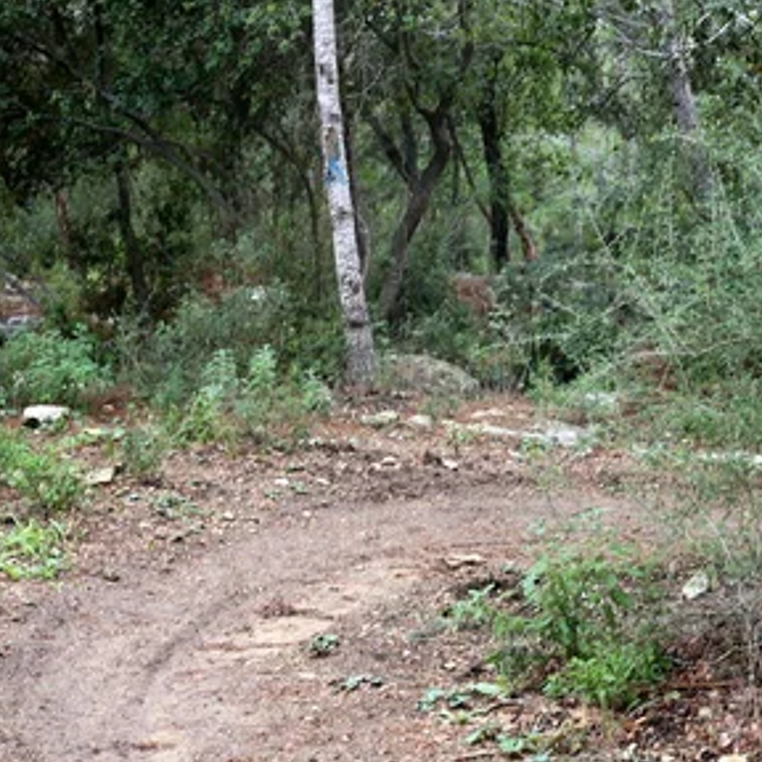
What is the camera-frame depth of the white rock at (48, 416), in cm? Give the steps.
Edge pixels: (21, 418), (70, 415)
Actual span parallel to the image plane ≈ 37.8 cm
Span in pixels = sqrt((70 - 21)^2 + (418 - 415)^2) = 49 px
Focal length ≈ 1610 px
Distance = focal length * actual span / span in pixels = 1610 * 37.8 / 49 = 1242.0 cm
